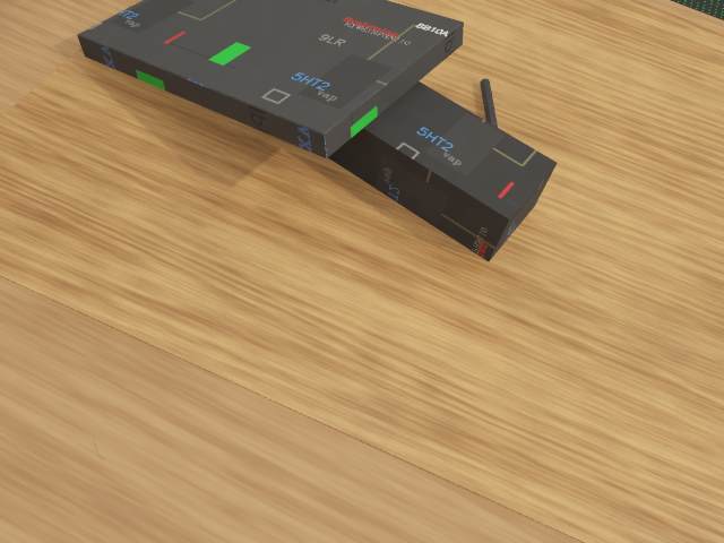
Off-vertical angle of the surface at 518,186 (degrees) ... 90
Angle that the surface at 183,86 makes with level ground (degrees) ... 90
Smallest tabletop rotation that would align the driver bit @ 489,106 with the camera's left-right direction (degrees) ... 89
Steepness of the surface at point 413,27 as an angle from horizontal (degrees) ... 13
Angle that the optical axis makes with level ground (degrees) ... 54
